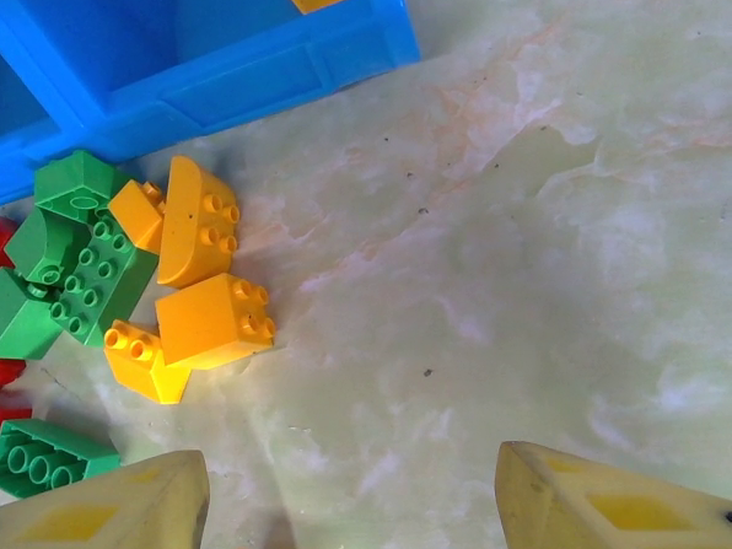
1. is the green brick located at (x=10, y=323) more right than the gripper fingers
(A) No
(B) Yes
A
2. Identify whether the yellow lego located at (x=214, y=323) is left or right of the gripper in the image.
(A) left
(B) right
A
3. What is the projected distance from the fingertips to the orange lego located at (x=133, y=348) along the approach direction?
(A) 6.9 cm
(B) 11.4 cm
B
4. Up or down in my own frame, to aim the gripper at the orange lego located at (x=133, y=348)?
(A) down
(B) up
A
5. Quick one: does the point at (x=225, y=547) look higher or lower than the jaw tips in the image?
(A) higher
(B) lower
B
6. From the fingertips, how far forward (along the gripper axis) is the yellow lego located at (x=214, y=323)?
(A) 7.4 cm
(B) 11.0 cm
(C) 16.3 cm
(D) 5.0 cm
B
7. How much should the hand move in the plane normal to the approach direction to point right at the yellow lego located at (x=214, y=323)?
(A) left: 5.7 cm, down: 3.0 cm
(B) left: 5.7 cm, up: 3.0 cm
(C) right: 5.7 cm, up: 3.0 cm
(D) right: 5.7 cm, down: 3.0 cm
A
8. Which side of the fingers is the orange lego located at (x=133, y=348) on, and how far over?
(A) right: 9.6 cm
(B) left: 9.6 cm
B
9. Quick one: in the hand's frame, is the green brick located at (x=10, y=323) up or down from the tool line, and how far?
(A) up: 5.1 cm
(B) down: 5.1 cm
B
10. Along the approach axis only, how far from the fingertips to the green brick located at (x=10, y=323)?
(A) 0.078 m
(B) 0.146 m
B
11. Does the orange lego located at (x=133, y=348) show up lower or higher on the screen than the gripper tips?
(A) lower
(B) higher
B
